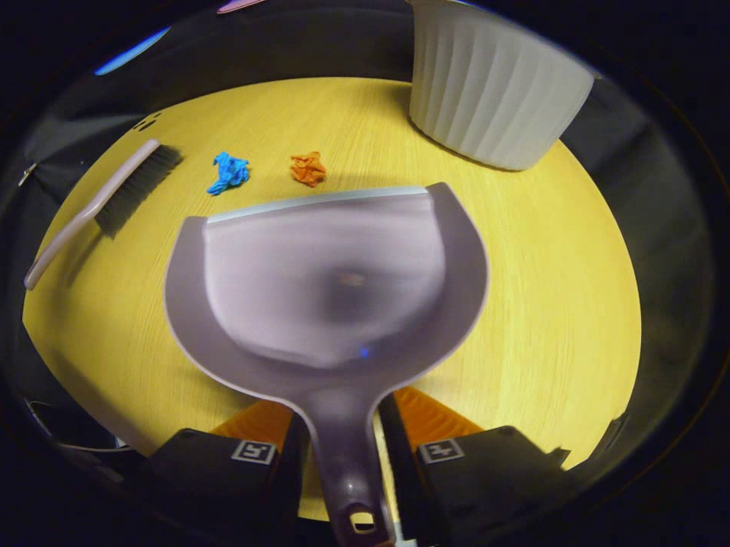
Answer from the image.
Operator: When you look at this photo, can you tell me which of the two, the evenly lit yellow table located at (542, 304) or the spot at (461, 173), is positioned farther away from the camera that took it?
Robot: I think the spot at (461, 173).
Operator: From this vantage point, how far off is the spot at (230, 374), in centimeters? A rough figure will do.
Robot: 11 centimeters from the camera.
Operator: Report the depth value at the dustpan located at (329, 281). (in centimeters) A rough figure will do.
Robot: Approximately 16 centimeters.
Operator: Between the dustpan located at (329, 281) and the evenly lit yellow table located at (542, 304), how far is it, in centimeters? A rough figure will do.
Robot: Roughly 18 centimeters in a straight line.
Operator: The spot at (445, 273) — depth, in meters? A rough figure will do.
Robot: The depth is 0.16 meters.
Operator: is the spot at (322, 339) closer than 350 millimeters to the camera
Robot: yep
